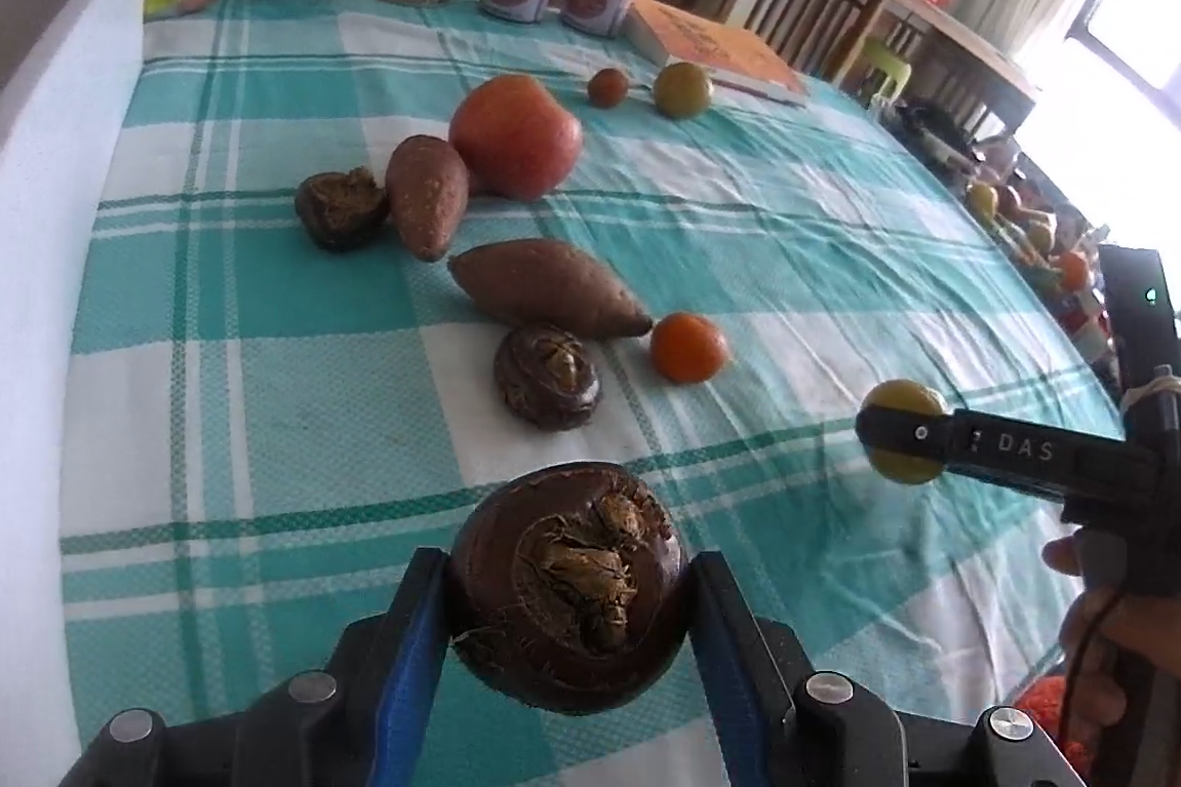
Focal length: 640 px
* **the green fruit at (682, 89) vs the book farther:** The book
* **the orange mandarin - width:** 34 millimetres
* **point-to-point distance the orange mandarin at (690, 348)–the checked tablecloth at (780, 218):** 213 millimetres
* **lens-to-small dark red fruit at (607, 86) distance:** 428 millimetres
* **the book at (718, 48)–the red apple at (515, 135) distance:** 436 millimetres
